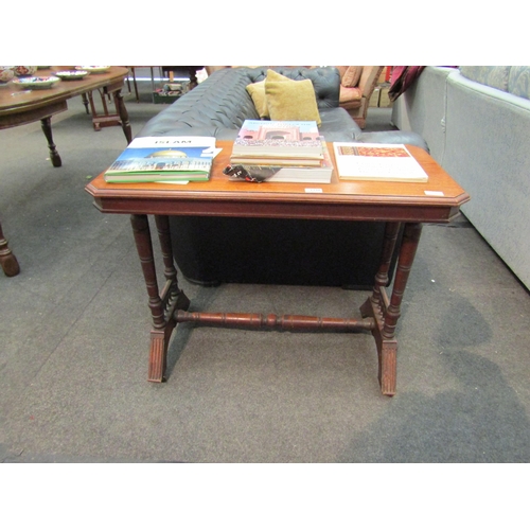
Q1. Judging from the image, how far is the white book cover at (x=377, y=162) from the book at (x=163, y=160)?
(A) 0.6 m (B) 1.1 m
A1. A

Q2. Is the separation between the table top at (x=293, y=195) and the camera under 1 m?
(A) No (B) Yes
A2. A

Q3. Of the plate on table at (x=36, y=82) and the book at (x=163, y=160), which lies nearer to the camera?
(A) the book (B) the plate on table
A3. A

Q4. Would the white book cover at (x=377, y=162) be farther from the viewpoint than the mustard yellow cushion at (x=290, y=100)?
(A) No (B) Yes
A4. A

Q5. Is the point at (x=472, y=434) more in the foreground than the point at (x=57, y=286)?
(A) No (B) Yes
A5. B

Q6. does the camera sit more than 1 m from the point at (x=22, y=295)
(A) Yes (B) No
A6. A

